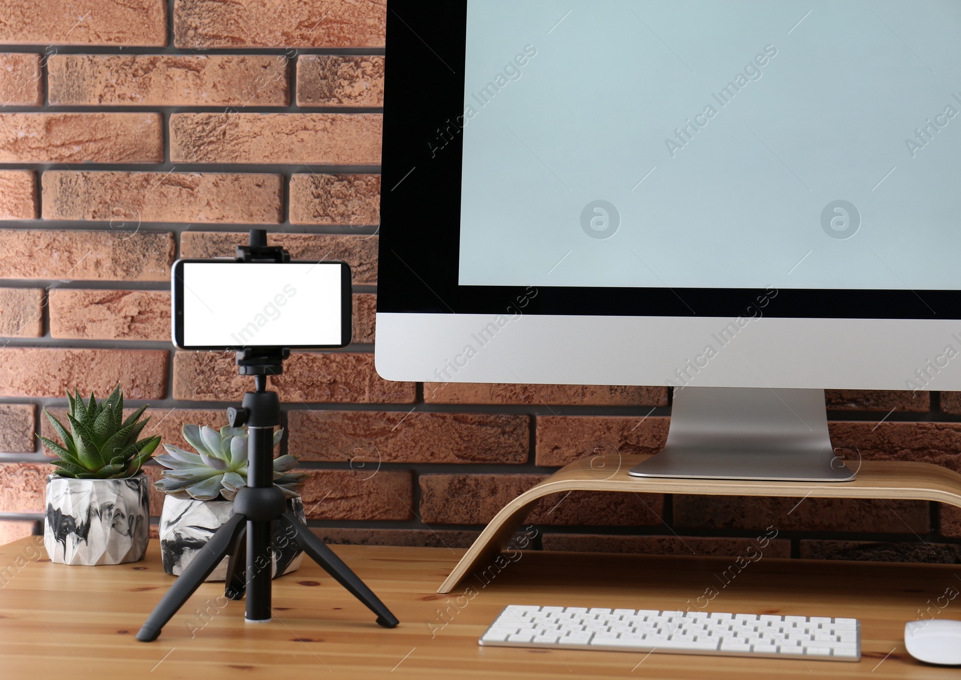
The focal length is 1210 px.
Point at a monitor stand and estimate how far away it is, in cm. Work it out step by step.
Pixel: (747, 437)
Opposite edges: (632, 468), (829, 437)
Apparent span = sqrt((829 - 632)^2 + (468 - 437)^2) = 199 px
Real span ≈ 18.4 cm
Distance from the camera = focal length * real span / apparent span = 1210 * 18.4 / 199 = 111.9 cm
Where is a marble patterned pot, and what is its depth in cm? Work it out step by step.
Pixel: (200, 528)
Opposite edges: (160, 528), (296, 543)
Apparent span = sqrt((296 - 160)^2 + (543 - 528)^2) = 137 px
Real span ≈ 12.5 cm
Distance from the camera = focal length * real span / apparent span = 1210 * 12.5 / 137 = 110.4 cm
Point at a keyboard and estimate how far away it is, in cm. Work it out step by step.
Pixel: (674, 633)
Opposite edges: (489, 627), (858, 639)
Apparent span = sqrt((858 - 489)^2 + (639 - 627)^2) = 369 px
Real span ≈ 27.7 cm
Distance from the camera = focal length * real span / apparent span = 1210 * 27.7 / 369 = 90.8 cm
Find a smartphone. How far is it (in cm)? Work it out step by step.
Pixel: (262, 304)
Opposite edges: (173, 304), (350, 306)
Apparent span = sqrt((350 - 173)^2 + (306 - 304)^2) = 177 px
Real span ≈ 13.4 cm
Distance from the camera = focal length * real span / apparent span = 1210 * 13.4 / 177 = 91.6 cm
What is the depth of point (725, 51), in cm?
107.9
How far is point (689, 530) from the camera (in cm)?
130.7
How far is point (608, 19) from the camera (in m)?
1.098
